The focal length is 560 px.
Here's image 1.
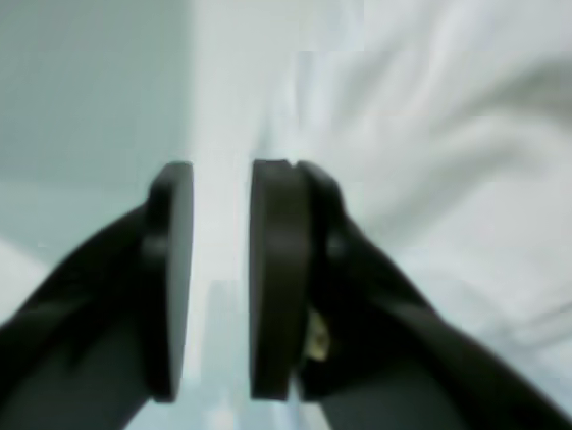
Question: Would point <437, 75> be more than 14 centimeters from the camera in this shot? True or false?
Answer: true

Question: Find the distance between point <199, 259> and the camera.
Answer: 21.8 centimeters

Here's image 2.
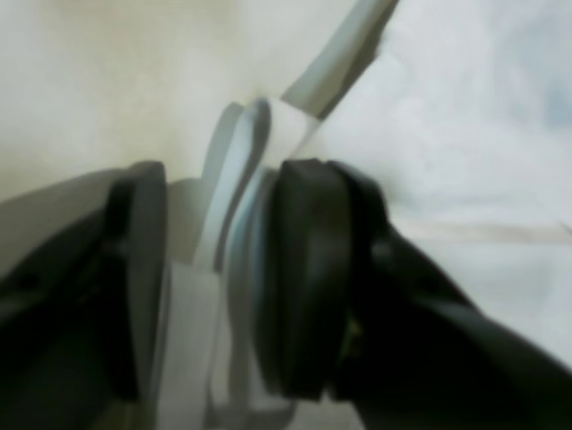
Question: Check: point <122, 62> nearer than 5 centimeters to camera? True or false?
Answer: false

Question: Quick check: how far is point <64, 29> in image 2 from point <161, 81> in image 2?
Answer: 2.2 centimeters

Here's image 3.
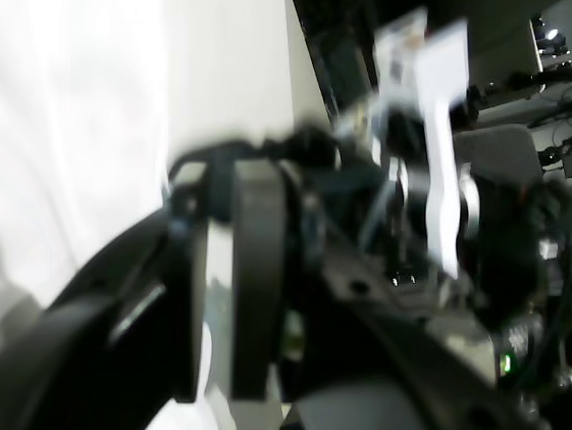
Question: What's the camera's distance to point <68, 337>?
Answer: 7.1 centimeters

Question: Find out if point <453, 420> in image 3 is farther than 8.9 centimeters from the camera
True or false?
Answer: false

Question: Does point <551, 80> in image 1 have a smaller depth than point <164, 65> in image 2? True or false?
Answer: false

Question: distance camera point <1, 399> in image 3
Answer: 6.0 centimeters

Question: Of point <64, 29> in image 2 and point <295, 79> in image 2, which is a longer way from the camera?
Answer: point <295, 79> in image 2

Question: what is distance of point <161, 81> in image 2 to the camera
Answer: 12.0 centimeters

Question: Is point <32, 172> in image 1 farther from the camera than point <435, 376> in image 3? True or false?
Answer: true

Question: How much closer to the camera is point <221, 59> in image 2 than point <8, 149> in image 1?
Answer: 11.4 centimeters

